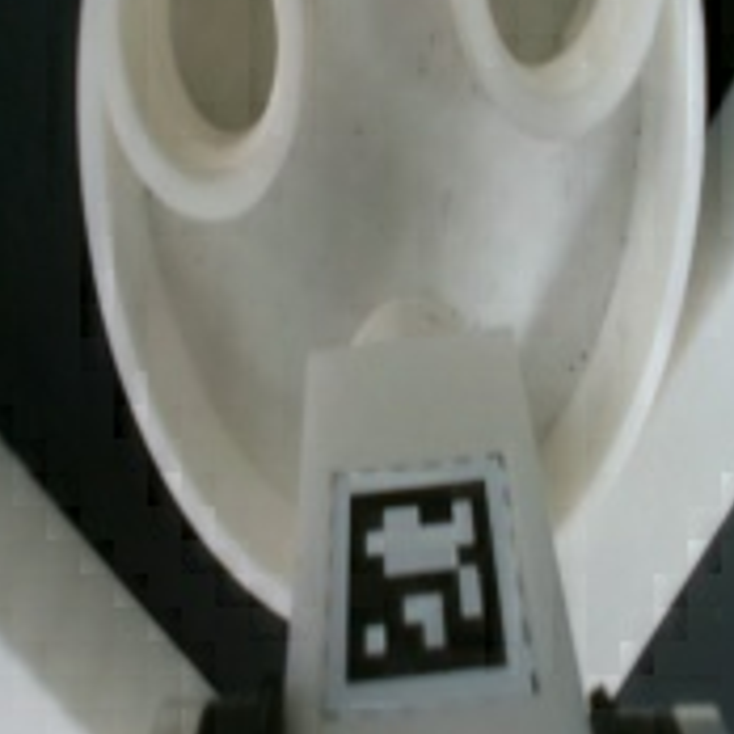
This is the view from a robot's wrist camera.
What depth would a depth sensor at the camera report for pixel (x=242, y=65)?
130 millimeters
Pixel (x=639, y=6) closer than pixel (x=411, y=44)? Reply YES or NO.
YES
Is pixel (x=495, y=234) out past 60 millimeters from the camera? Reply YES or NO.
YES
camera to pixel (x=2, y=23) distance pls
134 millimeters
